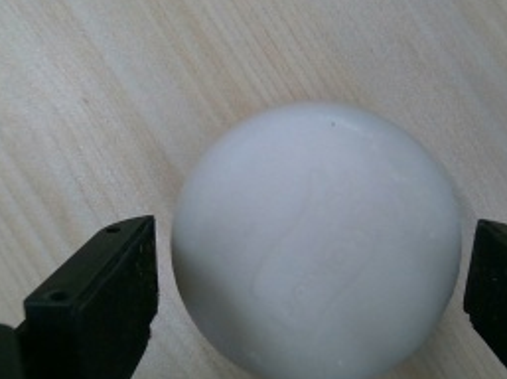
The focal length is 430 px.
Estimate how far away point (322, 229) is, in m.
0.090
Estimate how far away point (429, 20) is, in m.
0.121
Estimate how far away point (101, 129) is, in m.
0.125
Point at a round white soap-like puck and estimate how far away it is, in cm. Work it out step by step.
Location: (318, 233)
Opposite edges: (187, 180), (443, 308)
Apparent size = √((443 − 187)² + (308 − 180)²) = 286 px
Actual size ≈ 6.3 cm
Depth = focal length × actual size / apparent size = 430 × 6.3 / 286 = 9.5 cm
